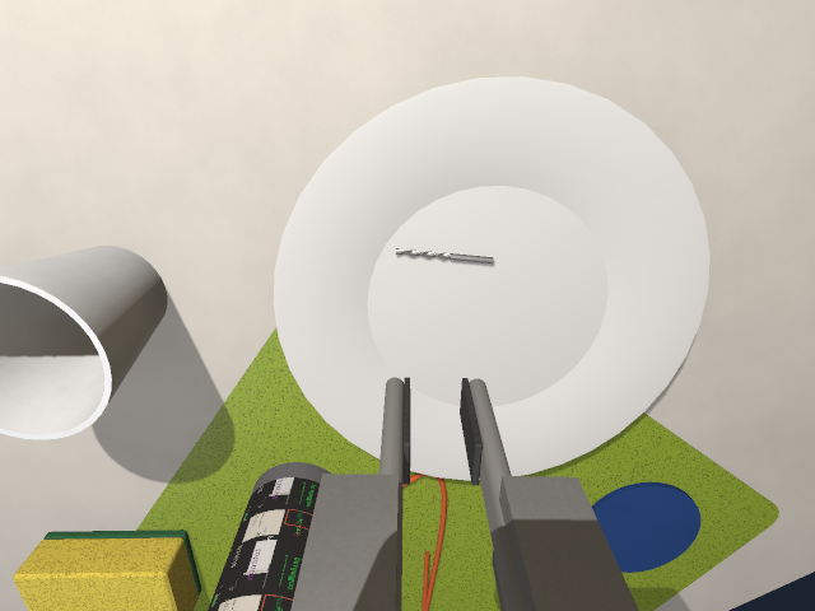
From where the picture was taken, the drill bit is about 27 cm away.
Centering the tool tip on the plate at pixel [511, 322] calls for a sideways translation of 6 cm to the right.
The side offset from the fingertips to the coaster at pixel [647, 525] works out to 17 cm to the right.
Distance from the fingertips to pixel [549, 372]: 18 cm.
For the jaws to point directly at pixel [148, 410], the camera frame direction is down.
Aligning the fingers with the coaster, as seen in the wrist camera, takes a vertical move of 21 cm down.
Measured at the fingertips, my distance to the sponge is 32 cm.
